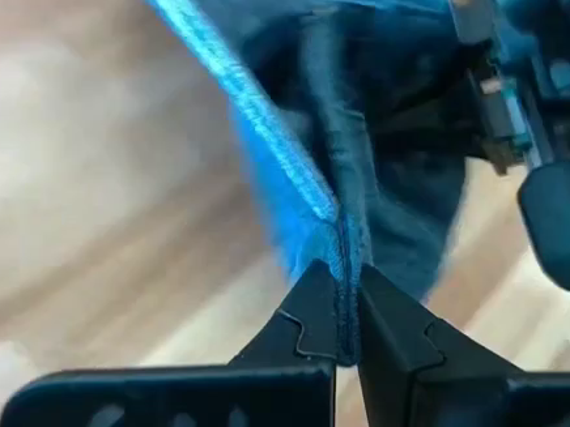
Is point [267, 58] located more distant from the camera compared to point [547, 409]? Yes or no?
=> Yes.
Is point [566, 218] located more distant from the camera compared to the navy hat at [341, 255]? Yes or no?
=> Yes.
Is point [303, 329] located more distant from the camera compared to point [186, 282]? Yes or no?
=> No.
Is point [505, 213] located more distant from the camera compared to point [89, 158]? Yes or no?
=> Yes.
